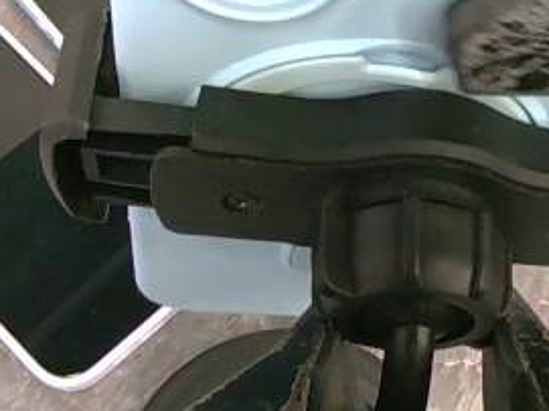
The clamp at (379,171) has a depth from the camera of 4.2 inches.
Measured from the camera, pixel (262,219) is 4.7 inches away.
Pixel (410,377) sits 4.4 inches from the camera.
The estimated depth of pixel (177,27) from the camera is 4.1 inches.
The range from the camera to pixel (315,341) is 4.4 inches.
The segment joining pixel (416,284) and the clamp at (379,171) has a length of 0.6 inches.
Pixel (383,27) lies at a distance from pixel (177,27) of about 1.0 inches.
